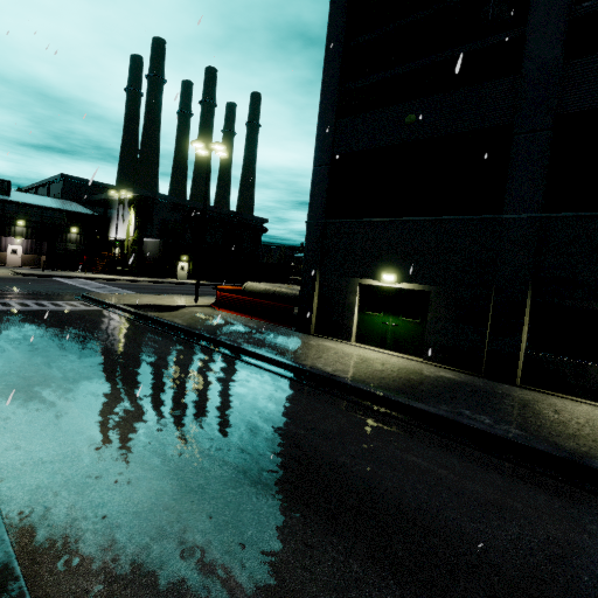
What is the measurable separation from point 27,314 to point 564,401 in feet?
62.0

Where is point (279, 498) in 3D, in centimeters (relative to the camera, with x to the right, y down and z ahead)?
(-26, 251, 477)

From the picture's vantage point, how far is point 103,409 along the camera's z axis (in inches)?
263

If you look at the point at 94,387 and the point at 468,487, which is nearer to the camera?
the point at 468,487

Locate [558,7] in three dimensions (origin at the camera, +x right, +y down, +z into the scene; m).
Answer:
(7.46, -8.41, 11.04)

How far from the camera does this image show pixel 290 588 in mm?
3456

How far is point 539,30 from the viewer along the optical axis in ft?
37.2

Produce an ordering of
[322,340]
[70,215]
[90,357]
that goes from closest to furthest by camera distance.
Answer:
1. [90,357]
2. [322,340]
3. [70,215]

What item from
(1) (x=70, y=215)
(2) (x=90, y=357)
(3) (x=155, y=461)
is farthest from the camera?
(1) (x=70, y=215)

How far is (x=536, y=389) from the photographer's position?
1136 cm

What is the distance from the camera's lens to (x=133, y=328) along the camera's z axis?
14370 millimetres

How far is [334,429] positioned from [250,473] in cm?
231

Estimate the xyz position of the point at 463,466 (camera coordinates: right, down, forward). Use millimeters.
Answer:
(2623, 2703, 6289)

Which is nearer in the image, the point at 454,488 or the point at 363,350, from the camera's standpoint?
the point at 454,488

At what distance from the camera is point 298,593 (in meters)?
3.41

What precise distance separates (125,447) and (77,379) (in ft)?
11.6

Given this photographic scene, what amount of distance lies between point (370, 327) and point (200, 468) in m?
11.1

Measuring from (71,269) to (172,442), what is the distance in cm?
5078

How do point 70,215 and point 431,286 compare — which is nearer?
point 431,286

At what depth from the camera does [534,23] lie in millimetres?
11420

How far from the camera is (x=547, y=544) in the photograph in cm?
460

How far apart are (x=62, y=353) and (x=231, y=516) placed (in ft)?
26.5

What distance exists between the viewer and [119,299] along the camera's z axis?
827 inches
